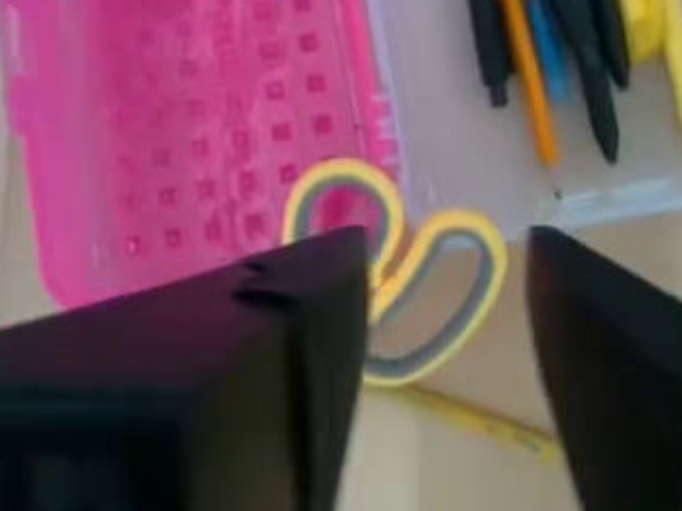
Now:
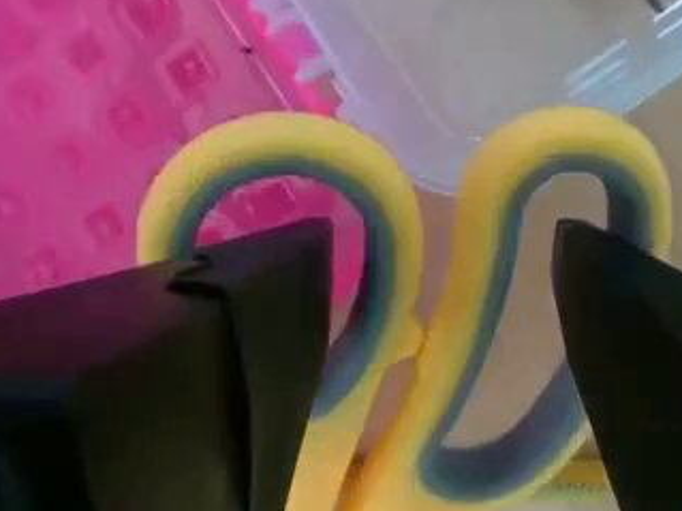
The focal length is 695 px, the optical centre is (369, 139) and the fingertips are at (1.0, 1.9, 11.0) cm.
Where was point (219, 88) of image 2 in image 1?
[335, 140]
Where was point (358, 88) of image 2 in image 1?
[404, 176]
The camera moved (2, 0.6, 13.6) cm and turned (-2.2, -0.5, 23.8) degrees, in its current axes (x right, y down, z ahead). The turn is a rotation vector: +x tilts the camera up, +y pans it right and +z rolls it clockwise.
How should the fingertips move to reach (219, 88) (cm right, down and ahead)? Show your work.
Match in image 1: (335, 140)
Lens distortion: small
With the camera's turn undone = (335, 140) rotated by (2.2, 0.5, -23.8) degrees = (339, 126)
Parallax in x = 339 − 219 = 120 px
Pixels from centre = 339 − 369 = -30 px
Depth = (focal length × move right − pixels from centre × move ahead) / parallax = (695 × 2 − (-30) × 13.6) / 120 = (1390 − (-408)) / 120 = 1798 / 120 = 15.0 cm
Right of the camera = (x − centre x) × depth / focal length = (219 − 369) × 15.0 / 695 = -3.2 cm
Down from the camera = (y − centre y) × depth / focal length = (88 − 139) × 15.0 / 695 = -1.1 cm
From the fingertips = (right, down, depth) − fingertips = (-3.2, -1.1, 15.0) − (1.0, 1.9, 11.0) = (-4.2, -3.0, 4.0) cm
Between the fingers? no
